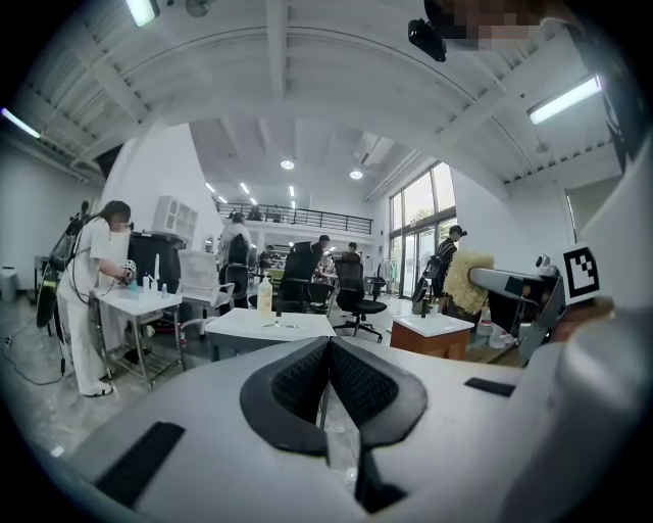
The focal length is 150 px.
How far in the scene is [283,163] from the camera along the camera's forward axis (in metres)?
5.309

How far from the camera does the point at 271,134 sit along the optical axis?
4.649 meters

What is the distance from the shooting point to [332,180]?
6857 millimetres

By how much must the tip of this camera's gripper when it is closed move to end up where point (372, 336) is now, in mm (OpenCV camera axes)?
(604, 975, 1826)

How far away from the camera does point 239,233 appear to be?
72.83 inches

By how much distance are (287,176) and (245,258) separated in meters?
5.990

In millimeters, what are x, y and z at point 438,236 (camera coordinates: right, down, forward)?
(3251, -722, 3971)

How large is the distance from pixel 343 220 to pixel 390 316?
514.1cm

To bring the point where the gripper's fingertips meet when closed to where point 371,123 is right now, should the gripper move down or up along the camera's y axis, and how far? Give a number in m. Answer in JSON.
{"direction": "up", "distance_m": 1.474}

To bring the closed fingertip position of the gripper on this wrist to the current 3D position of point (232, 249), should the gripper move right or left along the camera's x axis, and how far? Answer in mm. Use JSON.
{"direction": "left", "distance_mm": 1268}

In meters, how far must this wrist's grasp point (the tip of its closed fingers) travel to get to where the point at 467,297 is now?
0.205

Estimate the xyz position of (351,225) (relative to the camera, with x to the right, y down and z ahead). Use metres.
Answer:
(1.119, -1.690, 7.154)

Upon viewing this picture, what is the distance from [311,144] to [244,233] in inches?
207.29

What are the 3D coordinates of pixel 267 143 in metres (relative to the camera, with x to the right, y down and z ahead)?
(-2.383, -4.675, 5.061)

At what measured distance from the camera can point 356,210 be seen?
720.2cm

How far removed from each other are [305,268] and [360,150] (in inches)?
200.21

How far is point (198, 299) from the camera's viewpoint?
1270mm

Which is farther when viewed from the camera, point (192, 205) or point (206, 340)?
point (192, 205)

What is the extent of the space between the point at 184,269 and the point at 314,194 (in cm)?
647.2

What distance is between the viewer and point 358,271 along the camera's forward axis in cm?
231.9

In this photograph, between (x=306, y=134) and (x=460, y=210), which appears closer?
(x=460, y=210)

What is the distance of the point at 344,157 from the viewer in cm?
562.0

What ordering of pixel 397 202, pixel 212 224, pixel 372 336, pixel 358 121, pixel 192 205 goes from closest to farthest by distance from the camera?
pixel 358 121 < pixel 372 336 < pixel 192 205 < pixel 212 224 < pixel 397 202

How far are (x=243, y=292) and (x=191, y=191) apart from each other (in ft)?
9.483

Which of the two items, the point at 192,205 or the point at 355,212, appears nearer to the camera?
the point at 192,205

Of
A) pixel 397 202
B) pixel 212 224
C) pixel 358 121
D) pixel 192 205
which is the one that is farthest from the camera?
pixel 397 202

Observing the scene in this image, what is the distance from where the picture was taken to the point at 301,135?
4.696m
